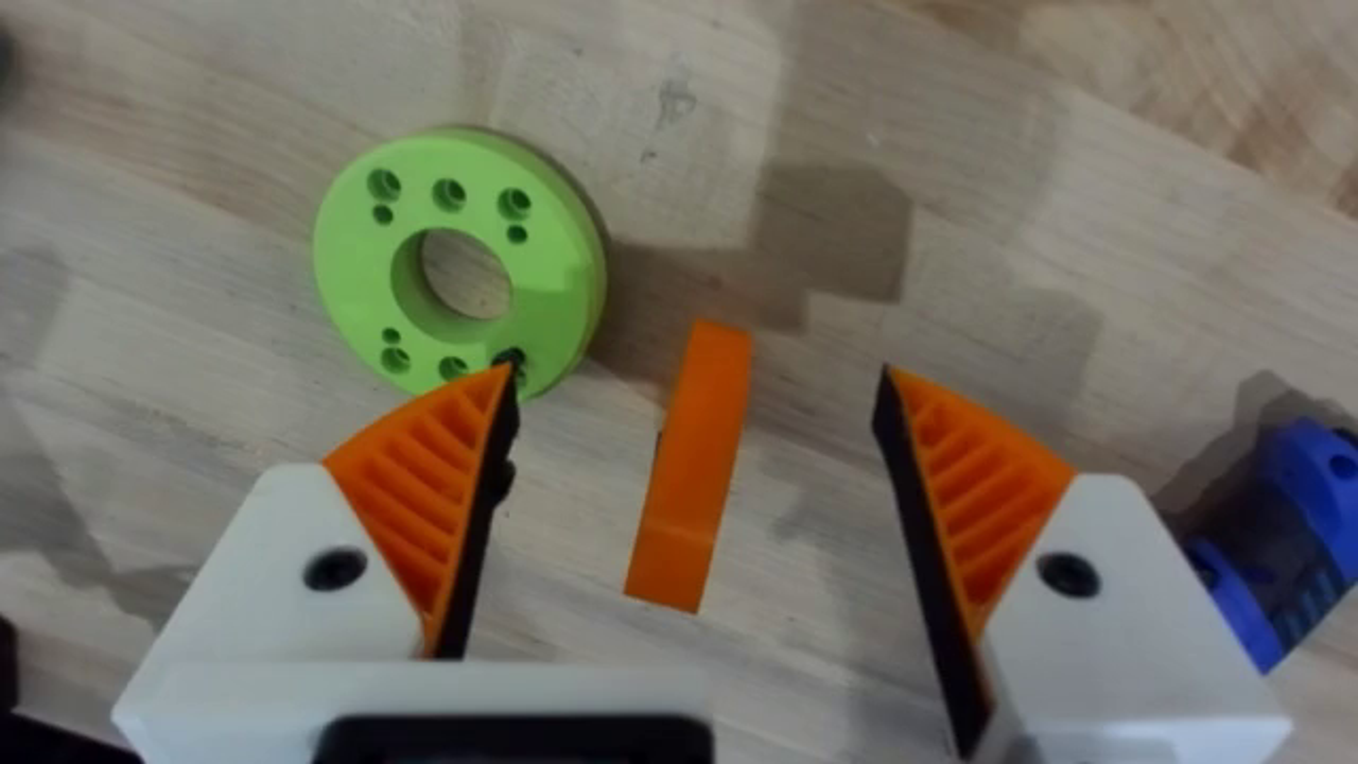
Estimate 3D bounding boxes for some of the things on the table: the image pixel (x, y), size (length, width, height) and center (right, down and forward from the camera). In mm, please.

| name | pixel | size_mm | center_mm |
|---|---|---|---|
| orange rectangular block | [692, 472] | [43, 20, 89] | [5, 15, 223] |
| green plastic ring | [372, 219] | [87, 80, 23] | [-66, -38, 242] |

